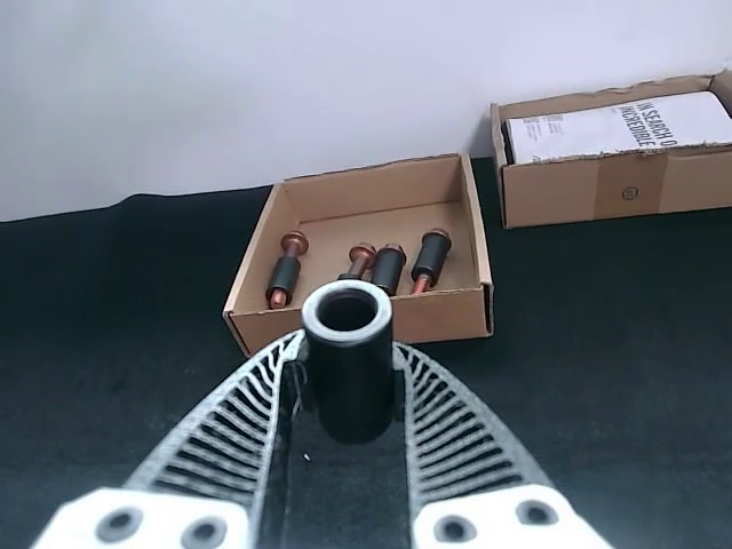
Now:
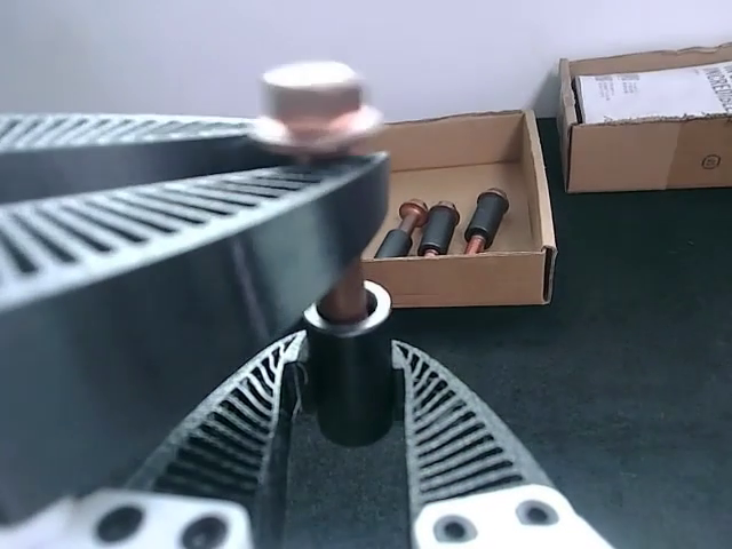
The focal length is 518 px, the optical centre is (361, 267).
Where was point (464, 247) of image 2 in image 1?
[412, 287]
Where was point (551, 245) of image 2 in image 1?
[488, 281]
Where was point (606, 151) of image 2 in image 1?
[535, 189]
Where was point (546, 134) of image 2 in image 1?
[481, 174]
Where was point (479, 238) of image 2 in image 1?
[425, 277]
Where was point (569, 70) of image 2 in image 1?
[498, 114]
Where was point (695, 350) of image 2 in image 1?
[624, 369]
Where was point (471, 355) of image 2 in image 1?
hidden
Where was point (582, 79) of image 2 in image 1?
[512, 122]
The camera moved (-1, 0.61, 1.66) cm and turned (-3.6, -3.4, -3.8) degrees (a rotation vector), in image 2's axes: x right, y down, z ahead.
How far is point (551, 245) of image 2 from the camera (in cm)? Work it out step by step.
In image 1: (488, 281)
Lens distortion: small
Without the rotation = (488, 281) rotated by (3.6, 3.4, 3.8) degrees = (521, 258)
Disparity in x = 521 - 551 = -30 px
Pixels from centre = 521 - 361 = 160 px
Depth = (focal length * move right - pixels from centre * move ahead) / disparity = (518 * (-1) - 160 * 1.66) / (-30) = (-518 - 265.6) / (-30) = -783.6 / (-30) = 26.1 cm
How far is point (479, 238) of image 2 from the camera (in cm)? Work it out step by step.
In image 1: (425, 277)
Lens distortion: small
Without the rotation = (425, 277) rotated by (3.6, 3.4, 3.8) degrees = (457, 250)
Disparity in x = 457 - 479 = -22 px
Pixels from centre = 457 - 361 = 96 px
Depth = (focal length * move right - pixels from centre * move ahead) / disparity = (518 * (-1) - 96 * 1.66) / (-22) = (-518 - 159.36) / (-22) = -677.36 / (-22) = 30.8 cm
